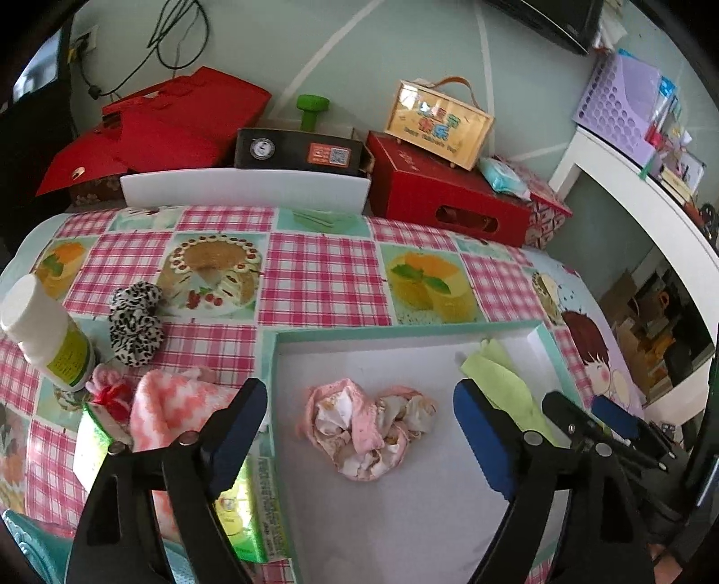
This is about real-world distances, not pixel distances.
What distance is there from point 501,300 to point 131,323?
395mm

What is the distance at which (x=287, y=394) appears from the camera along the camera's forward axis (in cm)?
19.2

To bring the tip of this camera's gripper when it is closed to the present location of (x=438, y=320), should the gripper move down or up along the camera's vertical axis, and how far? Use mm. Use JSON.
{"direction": "up", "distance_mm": 23}

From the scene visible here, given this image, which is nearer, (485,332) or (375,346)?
(375,346)

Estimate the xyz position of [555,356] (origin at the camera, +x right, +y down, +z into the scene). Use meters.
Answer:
(0.221, 0.053, 0.250)

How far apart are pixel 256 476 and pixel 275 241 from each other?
0.236 m

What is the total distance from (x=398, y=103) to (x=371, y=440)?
578mm

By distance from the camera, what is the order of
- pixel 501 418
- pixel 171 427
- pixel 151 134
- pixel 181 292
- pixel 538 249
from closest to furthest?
pixel 501 418, pixel 171 427, pixel 181 292, pixel 151 134, pixel 538 249

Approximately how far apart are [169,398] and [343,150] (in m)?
0.362

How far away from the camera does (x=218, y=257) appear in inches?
10.20

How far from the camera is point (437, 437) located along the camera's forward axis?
0.195m

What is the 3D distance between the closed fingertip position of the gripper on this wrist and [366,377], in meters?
0.087

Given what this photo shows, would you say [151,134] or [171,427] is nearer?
[171,427]

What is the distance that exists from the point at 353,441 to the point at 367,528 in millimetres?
67

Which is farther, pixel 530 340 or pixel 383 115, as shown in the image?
pixel 383 115

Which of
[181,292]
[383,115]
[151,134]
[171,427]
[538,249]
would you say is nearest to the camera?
[171,427]

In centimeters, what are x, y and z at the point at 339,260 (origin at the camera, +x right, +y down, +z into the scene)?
(-2.0, -5.2, 29.3)

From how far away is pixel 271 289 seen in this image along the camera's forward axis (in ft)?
0.827

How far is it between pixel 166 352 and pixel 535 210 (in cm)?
73.0

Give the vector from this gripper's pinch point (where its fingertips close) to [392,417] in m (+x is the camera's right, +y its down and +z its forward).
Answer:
(0.023, 0.036, 0.039)

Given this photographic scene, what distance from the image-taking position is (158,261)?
237mm

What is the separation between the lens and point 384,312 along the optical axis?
0.868ft

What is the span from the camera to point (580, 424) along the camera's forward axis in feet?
0.364

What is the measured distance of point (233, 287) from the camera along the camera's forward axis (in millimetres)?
243

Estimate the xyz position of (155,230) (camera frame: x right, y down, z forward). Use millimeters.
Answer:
(-245, -95, 258)

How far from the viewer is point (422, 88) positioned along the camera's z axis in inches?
15.63

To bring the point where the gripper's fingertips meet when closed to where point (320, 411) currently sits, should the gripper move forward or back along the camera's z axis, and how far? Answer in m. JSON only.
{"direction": "forward", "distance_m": 0.043}
